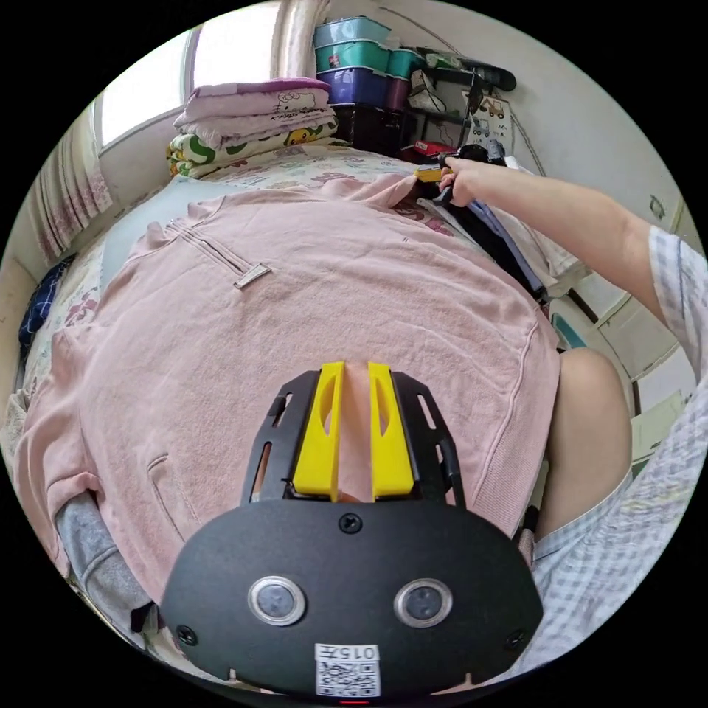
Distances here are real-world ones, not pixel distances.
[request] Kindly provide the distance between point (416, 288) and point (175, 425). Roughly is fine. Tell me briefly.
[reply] Just about 41 cm.
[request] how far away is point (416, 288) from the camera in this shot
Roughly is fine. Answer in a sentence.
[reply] The depth is 34 cm.
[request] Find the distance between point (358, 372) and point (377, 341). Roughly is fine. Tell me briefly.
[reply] ~6 cm
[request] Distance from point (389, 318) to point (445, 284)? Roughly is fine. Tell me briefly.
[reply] Estimated: 14 cm.
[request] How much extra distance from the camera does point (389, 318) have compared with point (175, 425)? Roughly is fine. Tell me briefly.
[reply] Close to 11 cm.
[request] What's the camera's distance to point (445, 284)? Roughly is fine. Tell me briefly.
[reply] 35 cm, roughly.
